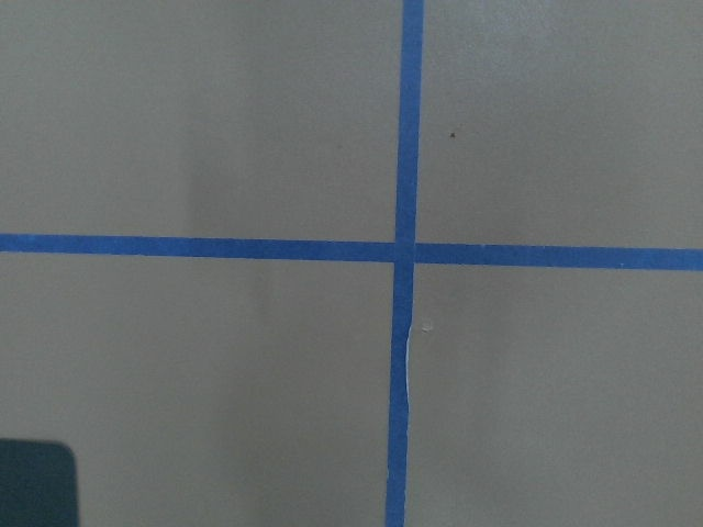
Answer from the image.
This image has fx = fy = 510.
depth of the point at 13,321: 28.2 cm.
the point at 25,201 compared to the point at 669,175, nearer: The point at 669,175.
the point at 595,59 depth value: 23.7 cm.
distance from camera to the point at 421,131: 24.9 cm.
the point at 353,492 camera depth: 26.9 cm.
